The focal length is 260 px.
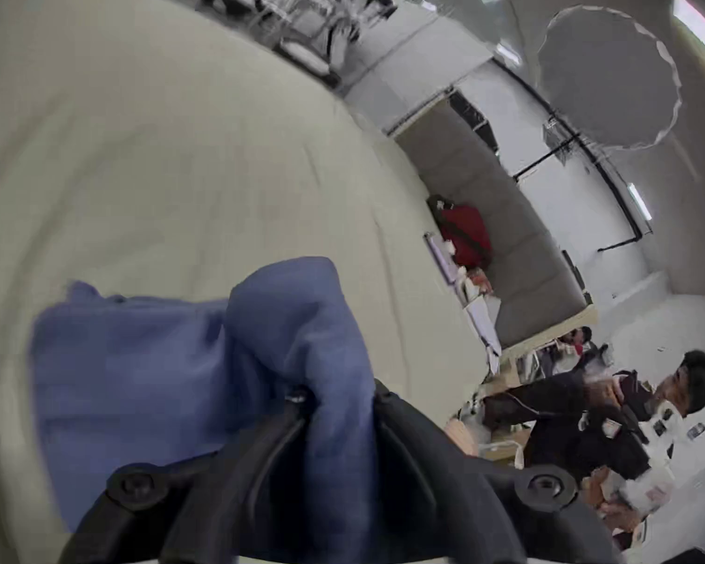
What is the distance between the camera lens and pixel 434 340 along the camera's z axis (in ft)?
1.44

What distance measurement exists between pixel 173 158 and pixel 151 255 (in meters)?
0.11

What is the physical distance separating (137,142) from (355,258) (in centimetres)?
28.8

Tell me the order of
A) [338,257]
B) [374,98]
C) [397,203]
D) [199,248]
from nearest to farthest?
[199,248] < [338,257] < [397,203] < [374,98]

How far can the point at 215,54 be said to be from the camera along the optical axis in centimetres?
31.4

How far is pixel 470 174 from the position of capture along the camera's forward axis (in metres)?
0.94

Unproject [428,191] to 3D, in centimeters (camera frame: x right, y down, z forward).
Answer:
(32.7, -38.1, 105.1)

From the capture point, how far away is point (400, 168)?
0.86 m

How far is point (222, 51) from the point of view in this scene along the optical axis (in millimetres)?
336

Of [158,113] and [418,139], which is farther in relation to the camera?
[418,139]

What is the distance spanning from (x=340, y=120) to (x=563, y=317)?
953 mm

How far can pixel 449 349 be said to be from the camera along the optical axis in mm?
480

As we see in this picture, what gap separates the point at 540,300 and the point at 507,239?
251mm

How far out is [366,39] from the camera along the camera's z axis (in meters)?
2.46

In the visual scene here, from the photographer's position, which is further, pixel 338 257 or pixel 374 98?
pixel 374 98

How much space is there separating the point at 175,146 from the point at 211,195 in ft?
0.23

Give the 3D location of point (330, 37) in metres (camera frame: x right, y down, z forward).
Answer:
(-0.177, -2.162, 1.674)

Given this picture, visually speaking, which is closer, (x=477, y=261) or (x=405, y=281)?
(x=405, y=281)

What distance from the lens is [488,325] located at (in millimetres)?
747

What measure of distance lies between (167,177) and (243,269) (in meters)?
0.11

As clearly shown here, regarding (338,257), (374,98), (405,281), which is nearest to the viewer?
(338,257)

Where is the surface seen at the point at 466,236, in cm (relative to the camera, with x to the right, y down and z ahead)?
(39.1, -15.2, 84.7)

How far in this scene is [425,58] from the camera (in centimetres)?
208.4
